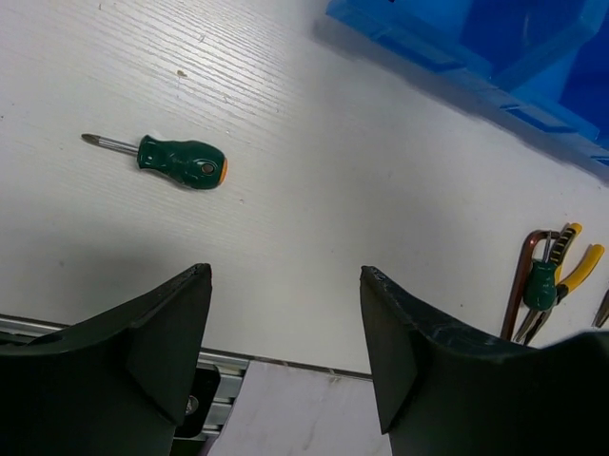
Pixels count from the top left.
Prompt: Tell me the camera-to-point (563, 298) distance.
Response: Approximately 491 millimeters

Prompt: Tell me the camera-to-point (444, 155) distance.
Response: Approximately 369 millimeters

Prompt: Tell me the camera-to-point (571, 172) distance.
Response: Approximately 439 millimeters

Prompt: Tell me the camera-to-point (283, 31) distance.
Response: Approximately 288 millimeters

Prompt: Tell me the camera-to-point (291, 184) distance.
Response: Approximately 320 millimeters

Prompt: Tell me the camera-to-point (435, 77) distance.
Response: Approximately 344 millimeters

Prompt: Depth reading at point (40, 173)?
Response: Approximately 255 millimeters

